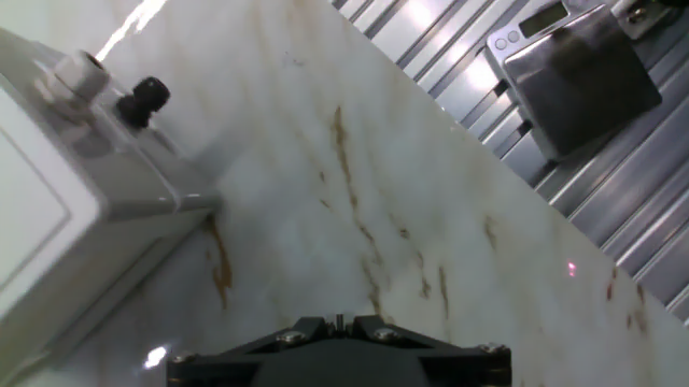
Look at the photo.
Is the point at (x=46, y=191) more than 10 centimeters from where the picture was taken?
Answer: yes
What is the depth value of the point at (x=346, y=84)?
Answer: 44.0 centimeters
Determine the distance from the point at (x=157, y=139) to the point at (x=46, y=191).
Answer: 17.6 centimeters
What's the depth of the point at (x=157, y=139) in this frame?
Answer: 41.5 centimeters
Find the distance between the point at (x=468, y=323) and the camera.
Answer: 43.6 centimeters
